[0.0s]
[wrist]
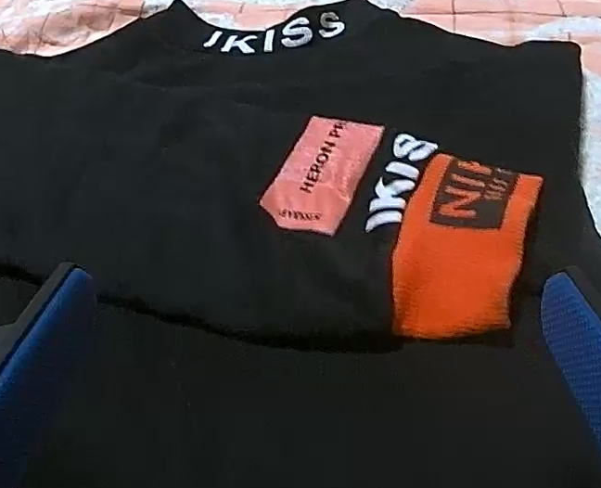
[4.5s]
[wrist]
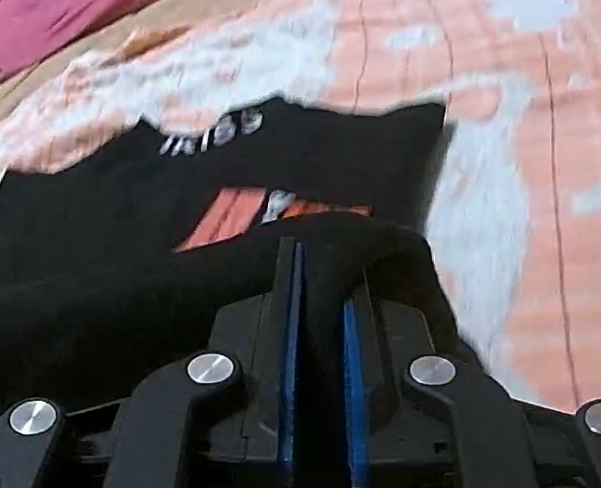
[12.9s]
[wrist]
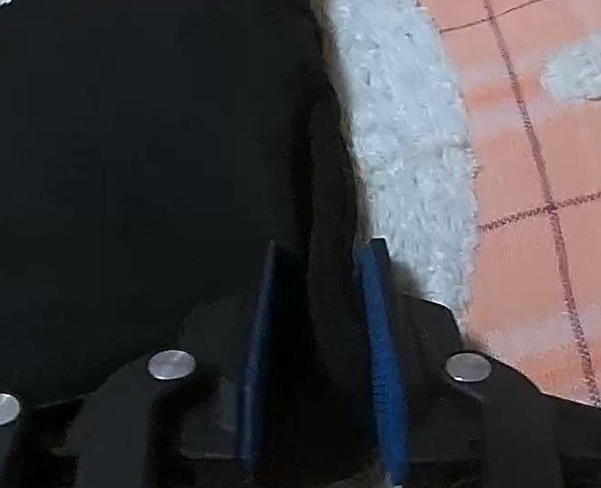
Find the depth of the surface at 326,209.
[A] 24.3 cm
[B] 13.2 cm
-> B
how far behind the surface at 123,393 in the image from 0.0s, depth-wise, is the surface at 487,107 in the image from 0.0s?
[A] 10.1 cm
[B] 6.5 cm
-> B
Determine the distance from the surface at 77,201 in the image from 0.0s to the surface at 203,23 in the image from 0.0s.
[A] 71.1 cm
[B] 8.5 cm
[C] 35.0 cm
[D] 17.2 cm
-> D
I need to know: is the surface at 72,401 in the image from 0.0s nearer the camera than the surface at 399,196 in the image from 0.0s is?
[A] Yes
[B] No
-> A
